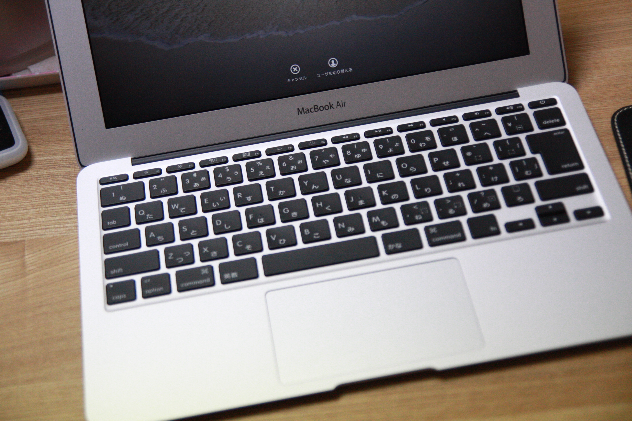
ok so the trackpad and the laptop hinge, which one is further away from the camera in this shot The laptop hinge.
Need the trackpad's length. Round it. Approx. 10 centimetres.
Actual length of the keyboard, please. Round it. Approx. 27 centimetres.
